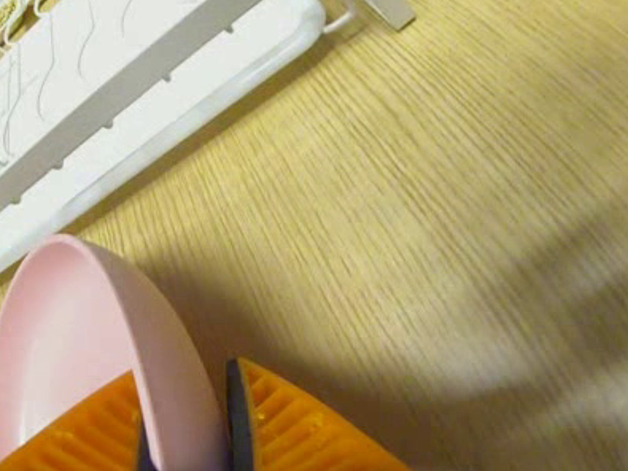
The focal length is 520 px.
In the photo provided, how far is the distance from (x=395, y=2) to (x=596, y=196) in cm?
11.9

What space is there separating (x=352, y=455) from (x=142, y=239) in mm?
174

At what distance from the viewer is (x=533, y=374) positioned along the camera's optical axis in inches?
5.96

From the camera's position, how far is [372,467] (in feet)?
0.32

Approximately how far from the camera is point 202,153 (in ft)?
0.80

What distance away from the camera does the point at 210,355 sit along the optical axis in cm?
20.2

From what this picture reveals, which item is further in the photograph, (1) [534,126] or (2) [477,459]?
(1) [534,126]

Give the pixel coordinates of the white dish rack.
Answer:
(97, 54)

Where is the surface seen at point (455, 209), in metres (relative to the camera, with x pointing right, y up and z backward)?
(0.052, 0.009, -0.185)

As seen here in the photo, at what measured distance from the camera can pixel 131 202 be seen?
255 mm

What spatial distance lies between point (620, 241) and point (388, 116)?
0.359 feet

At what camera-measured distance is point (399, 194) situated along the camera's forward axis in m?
0.20

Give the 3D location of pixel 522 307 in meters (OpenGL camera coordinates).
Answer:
(0.069, -0.029, -0.160)

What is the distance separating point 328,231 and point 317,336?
46 millimetres

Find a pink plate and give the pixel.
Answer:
(81, 333)

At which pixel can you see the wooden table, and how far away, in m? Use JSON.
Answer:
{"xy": [590, 86], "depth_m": 0.169}

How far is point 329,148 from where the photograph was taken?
21.7 cm

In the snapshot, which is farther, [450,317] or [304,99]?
[304,99]

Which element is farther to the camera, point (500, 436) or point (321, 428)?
point (500, 436)

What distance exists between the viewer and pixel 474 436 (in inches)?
5.98
